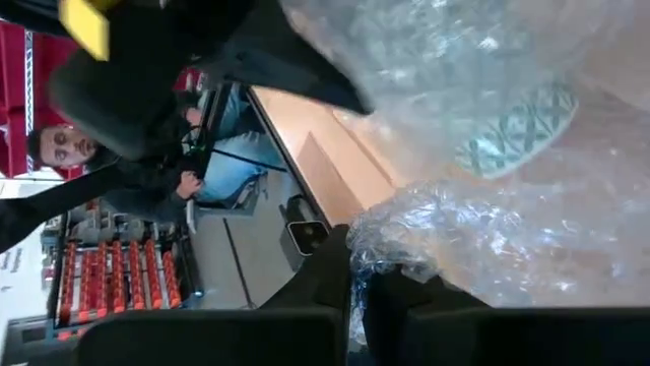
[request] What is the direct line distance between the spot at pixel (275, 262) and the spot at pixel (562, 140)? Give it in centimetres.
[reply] Approximately 203.7 centimetres.
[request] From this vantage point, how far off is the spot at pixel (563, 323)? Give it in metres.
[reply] Somewhere near 0.034 metres.
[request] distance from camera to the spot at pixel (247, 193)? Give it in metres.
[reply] Somewhere near 1.434 metres.
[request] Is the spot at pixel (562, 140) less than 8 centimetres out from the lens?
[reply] No.
